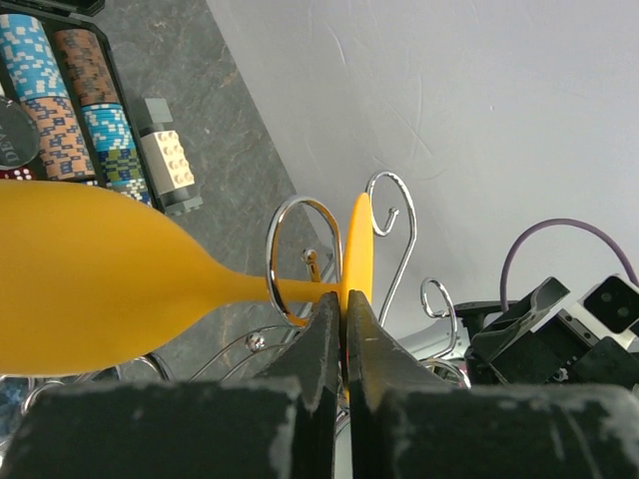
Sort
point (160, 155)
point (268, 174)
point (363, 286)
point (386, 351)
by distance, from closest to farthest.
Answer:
point (386, 351) → point (363, 286) → point (160, 155) → point (268, 174)

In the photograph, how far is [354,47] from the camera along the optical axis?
0.68m

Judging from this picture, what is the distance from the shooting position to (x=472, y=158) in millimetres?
699

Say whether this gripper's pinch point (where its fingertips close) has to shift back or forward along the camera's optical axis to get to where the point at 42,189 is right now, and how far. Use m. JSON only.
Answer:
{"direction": "forward", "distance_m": 0.020}

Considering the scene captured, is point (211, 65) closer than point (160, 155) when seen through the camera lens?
No

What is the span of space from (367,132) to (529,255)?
0.36m

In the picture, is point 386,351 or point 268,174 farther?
point 268,174

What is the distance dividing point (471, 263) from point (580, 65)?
1.221ft

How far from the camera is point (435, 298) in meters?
0.86

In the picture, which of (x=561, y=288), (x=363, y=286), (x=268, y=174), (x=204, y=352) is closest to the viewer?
(x=363, y=286)

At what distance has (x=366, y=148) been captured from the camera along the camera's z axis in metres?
0.76

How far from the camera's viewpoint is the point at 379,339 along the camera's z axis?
96 millimetres

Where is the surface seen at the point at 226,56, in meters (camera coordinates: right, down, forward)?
(-0.149, -0.295, 0.706)

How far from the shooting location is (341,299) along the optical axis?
128mm

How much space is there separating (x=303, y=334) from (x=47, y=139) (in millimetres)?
365

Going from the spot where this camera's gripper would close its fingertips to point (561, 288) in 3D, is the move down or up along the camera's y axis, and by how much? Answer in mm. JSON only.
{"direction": "down", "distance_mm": 24}

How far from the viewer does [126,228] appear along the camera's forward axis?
0.16 meters

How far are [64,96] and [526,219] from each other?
668 millimetres

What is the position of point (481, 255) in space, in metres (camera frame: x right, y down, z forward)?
(0.302, 0.031, 0.779)

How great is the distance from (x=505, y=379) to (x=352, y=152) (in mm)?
515

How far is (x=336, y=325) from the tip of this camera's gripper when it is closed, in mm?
40

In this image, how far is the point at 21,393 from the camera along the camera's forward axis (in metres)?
0.36

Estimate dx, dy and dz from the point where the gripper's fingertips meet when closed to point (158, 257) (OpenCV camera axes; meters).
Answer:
(-0.068, -0.012, 0.013)

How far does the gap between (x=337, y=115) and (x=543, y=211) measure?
1.265 ft

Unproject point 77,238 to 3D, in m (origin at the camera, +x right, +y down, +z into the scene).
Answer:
(-0.084, 0.000, 0.156)

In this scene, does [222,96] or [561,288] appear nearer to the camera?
[561,288]

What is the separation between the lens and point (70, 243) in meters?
0.15
